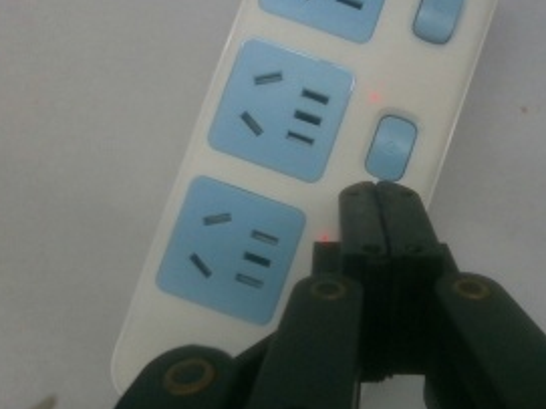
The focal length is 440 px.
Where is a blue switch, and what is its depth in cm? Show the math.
Position in the image: (389, 144)
Opposite edges: (381, 177), (401, 118)
Apparent size = sqrt((401 - 381)^2 + (177 - 118)^2) = 62 px
Physical size: about 1.8 cm
Distance from the camera = focal length * physical size / apparent size = 440 * 1.8 / 62 = 12.8 cm
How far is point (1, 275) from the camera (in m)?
0.149
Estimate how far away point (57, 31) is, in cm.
15.2
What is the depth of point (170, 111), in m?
0.152
